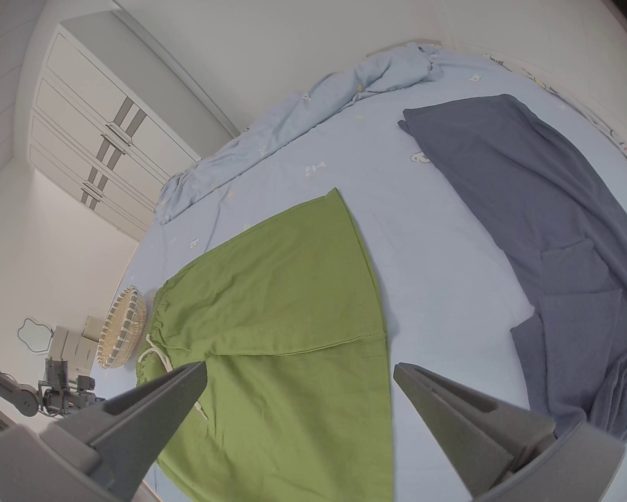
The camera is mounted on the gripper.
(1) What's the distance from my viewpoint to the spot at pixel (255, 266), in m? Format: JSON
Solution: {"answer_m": 0.333}
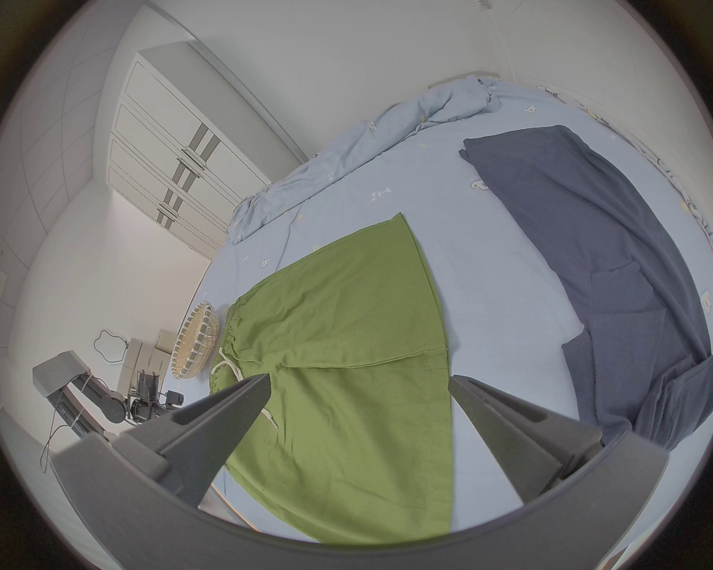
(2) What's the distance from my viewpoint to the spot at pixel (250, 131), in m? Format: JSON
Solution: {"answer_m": 1.058}
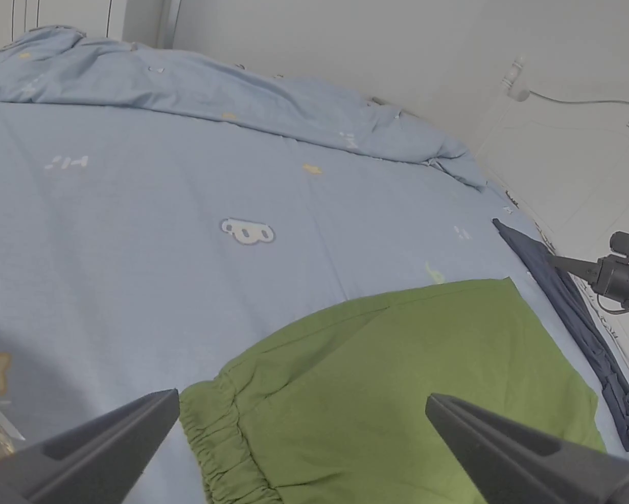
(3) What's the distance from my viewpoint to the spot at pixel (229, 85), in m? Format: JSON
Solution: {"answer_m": 0.442}
